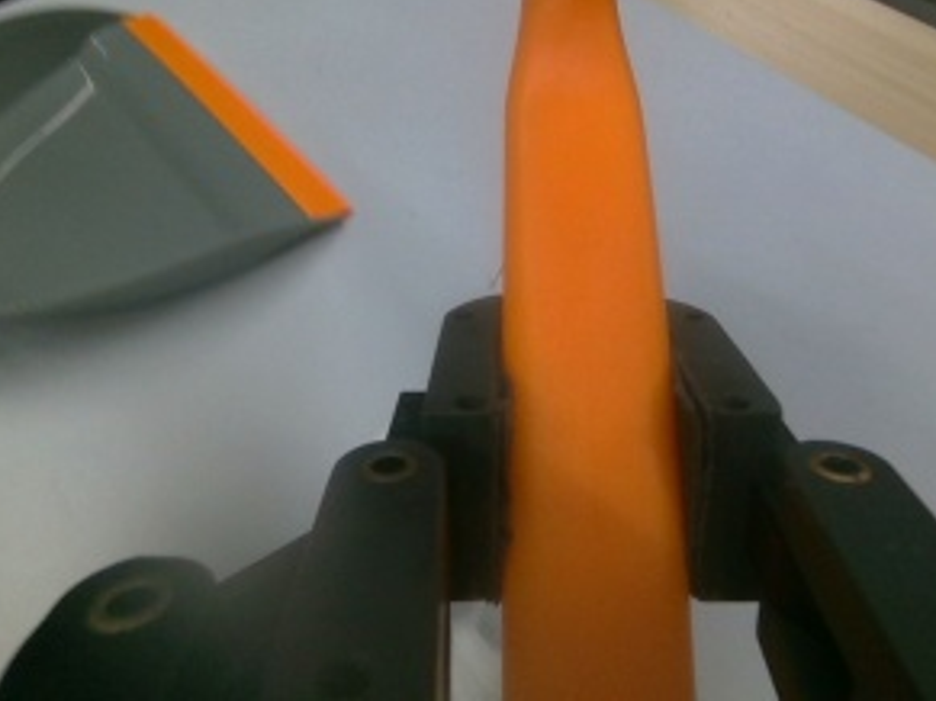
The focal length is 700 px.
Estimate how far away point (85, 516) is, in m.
0.20
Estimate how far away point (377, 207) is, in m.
0.26
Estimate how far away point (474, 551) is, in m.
0.08
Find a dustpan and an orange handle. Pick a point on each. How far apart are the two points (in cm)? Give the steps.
Dustpan: at (43, 204), depth ~ 27.2 cm
Orange handle: at (580, 252), depth ~ 9.2 cm
Gap across the image ~ 19.6 cm
Depth gap = 27.2 - 9.2 = 18.0 cm
Total distance = sqrt(gap across the image**2 + depth gap**2) = sqrt(19.6**2 + 18.0**2) = 26.6 cm
